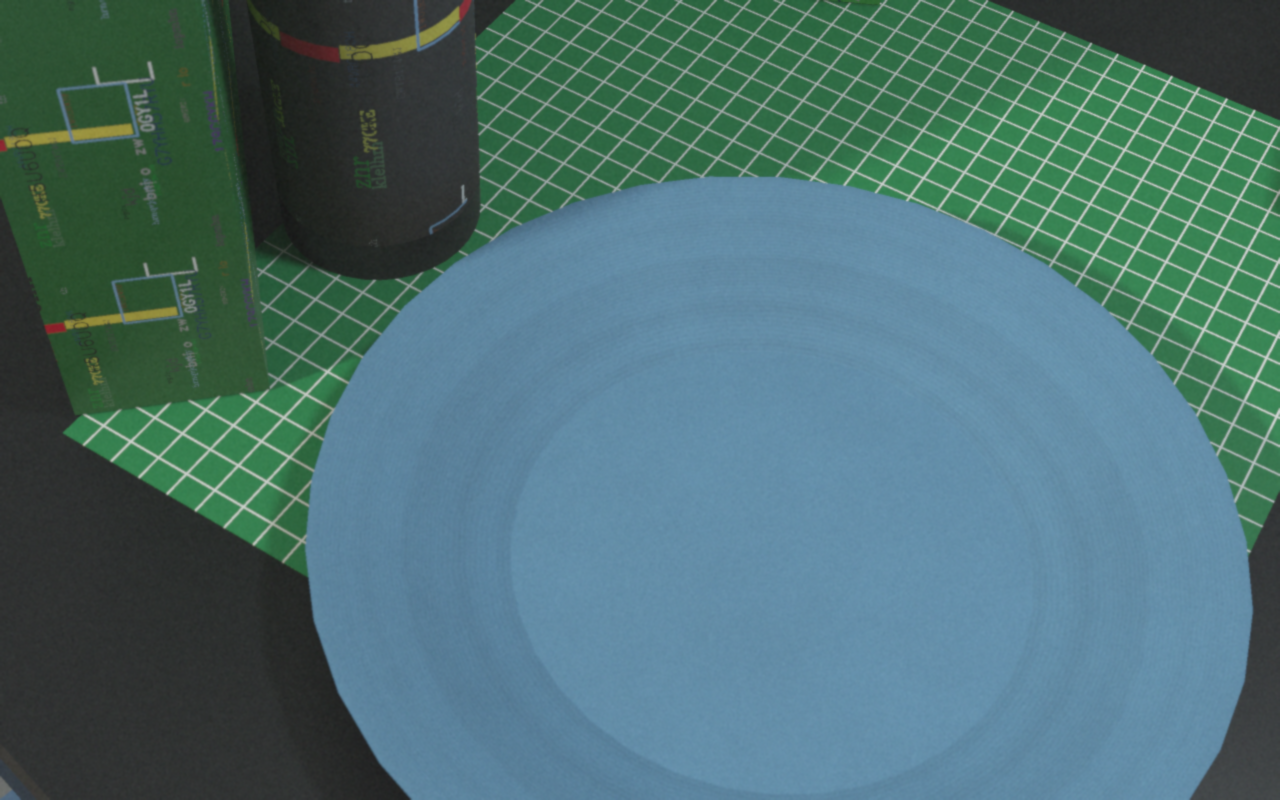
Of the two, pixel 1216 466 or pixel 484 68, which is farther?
pixel 484 68

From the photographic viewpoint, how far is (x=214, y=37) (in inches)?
17.92

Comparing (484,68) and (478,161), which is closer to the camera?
(478,161)

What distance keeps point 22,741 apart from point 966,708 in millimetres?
233

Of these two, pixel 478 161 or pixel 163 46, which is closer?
pixel 163 46

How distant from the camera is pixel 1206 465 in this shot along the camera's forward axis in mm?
466

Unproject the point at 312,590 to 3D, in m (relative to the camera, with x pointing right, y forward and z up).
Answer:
(-0.080, 0.429, -0.047)

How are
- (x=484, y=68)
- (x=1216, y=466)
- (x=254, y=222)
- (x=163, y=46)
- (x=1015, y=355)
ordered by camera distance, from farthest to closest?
(x=484, y=68) → (x=254, y=222) → (x=1015, y=355) → (x=1216, y=466) → (x=163, y=46)

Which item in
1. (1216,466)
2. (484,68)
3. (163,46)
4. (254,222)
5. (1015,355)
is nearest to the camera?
(163,46)

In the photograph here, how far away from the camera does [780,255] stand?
1.698 ft

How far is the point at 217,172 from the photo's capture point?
1.402ft

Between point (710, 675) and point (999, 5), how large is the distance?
0.955 ft

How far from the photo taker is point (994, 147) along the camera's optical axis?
571 millimetres

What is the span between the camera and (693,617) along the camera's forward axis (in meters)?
0.45

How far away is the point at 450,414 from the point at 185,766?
0.12 meters

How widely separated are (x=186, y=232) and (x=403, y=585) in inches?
4.09

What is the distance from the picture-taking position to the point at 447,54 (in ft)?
1.54

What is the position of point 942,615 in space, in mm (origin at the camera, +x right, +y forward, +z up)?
(79, 457, -56)

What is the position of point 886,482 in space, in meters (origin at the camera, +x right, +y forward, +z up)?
(0.068, 0.482, -0.023)

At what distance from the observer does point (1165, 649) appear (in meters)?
0.44

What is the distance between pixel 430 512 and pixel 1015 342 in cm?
17.3

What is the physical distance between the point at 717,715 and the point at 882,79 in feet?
0.81

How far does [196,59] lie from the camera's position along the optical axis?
0.40m
